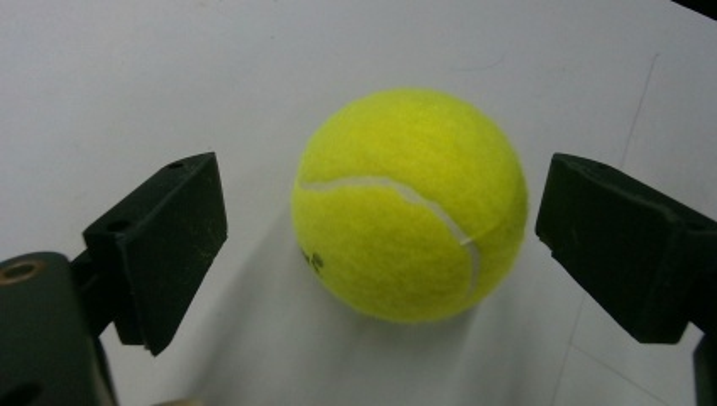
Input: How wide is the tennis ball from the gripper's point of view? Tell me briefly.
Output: Around 5.9 centimeters, I'd say.
